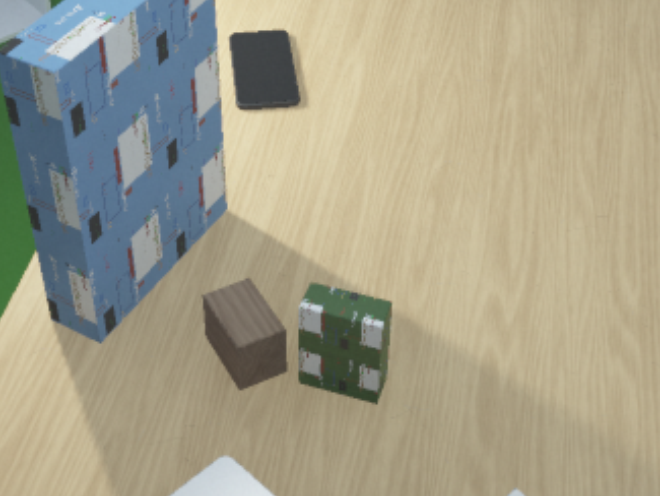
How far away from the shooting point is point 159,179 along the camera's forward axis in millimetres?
983

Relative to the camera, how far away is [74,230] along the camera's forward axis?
0.906m

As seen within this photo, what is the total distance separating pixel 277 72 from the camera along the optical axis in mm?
1273

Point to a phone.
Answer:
(262, 70)

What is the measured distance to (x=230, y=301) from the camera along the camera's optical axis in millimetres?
959

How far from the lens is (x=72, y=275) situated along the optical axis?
37.35 inches

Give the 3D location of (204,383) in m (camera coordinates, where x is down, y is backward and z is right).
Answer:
(0.111, -0.965, -0.105)

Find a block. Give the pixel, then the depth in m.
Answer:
(244,334), 0.933 m

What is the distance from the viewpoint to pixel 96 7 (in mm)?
859

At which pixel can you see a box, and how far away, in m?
(120,129), 0.900 m

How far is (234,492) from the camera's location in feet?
2.868

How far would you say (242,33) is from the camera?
1328mm
